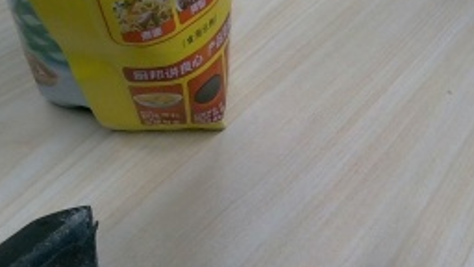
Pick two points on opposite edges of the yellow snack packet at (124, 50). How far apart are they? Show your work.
True size ≈ 6.3 cm
Edges: (24, 50), (226, 50)
Apparent size = 226 - 24 = 202 px
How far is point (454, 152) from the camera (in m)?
0.17
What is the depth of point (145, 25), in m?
0.10
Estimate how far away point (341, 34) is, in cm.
20.8
